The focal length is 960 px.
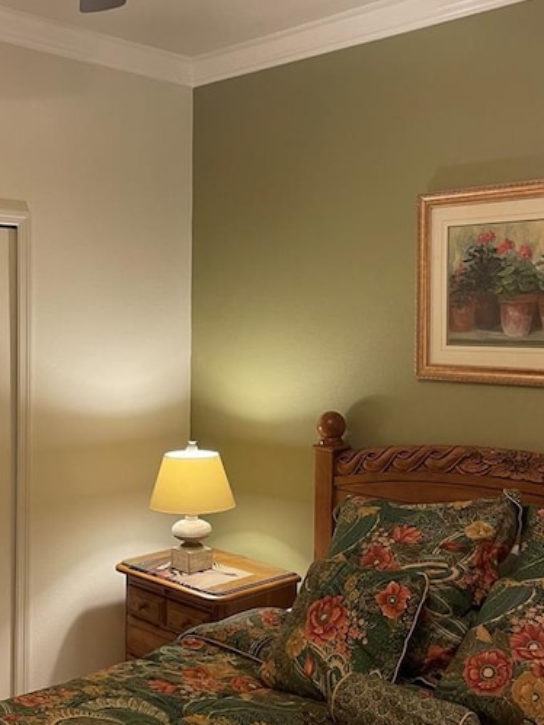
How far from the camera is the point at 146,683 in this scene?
2.55m

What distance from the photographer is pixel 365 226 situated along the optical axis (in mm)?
3483

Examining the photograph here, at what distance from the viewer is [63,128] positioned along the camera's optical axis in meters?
3.65

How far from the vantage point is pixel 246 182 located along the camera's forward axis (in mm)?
3894

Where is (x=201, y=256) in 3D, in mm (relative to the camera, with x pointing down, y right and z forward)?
(-452, -303, 4102)

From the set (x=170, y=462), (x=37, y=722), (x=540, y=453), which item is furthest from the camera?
(x=170, y=462)

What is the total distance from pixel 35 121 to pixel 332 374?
1.46m

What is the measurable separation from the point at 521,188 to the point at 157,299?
1.64m

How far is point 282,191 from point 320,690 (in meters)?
2.03

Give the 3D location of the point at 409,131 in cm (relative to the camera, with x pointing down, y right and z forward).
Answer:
(-80, 47, 334)

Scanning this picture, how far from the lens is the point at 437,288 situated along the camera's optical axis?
3.24 meters

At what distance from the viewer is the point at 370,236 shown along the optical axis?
347 centimetres

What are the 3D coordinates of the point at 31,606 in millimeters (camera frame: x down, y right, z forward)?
(923, -913, 3613)

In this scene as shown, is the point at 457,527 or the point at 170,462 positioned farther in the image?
the point at 170,462

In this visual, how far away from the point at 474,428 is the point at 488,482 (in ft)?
0.71

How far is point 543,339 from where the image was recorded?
9.76ft

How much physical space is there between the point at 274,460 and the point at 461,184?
1.31 m

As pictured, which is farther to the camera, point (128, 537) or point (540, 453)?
point (128, 537)

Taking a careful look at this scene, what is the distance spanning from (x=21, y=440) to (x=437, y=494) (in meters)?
1.54

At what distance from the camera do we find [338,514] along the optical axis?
3.09m

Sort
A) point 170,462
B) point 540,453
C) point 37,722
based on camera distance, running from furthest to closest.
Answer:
point 170,462, point 540,453, point 37,722

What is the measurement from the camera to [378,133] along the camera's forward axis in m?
3.43
